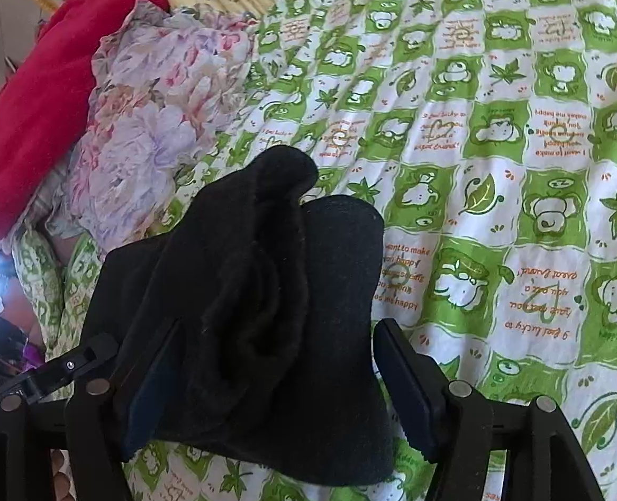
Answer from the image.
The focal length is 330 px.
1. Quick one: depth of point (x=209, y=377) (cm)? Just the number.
10.4
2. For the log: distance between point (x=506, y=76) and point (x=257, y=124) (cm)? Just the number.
23.8
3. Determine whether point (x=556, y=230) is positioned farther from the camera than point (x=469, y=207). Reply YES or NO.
NO
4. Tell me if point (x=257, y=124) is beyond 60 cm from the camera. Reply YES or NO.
NO
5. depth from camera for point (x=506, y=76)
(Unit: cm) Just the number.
15.9
